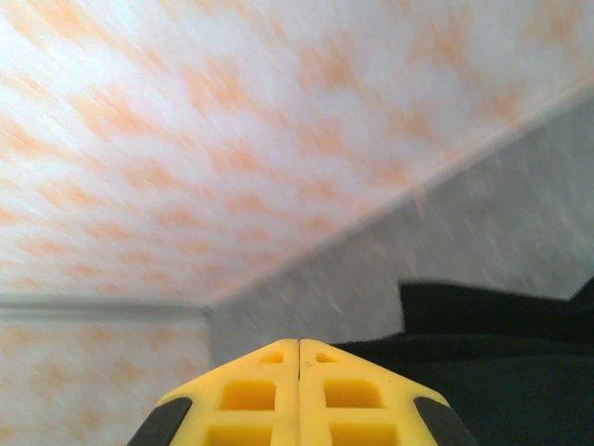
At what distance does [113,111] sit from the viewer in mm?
305

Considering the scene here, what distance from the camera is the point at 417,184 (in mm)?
469

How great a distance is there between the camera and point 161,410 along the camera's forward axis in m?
0.06

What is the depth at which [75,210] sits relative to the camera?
0.43 m

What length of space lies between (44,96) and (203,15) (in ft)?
0.48

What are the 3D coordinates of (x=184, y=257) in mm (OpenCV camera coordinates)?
(-189, 61, 586)

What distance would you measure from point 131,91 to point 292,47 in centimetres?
13.4

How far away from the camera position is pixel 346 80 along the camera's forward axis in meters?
0.32

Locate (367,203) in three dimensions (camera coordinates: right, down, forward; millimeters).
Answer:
(93, -24, 509)

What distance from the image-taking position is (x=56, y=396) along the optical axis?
1.983 ft

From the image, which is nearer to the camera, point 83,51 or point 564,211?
point 83,51

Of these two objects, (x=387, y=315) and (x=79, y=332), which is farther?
(x=79, y=332)

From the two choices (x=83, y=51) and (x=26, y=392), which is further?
(x=26, y=392)

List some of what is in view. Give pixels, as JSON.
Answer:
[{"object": "black t-shirt", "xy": [483, 372]}]

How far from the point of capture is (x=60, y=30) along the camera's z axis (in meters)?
0.24

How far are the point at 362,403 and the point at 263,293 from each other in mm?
602

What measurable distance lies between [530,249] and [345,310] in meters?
0.25

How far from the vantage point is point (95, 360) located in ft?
2.18
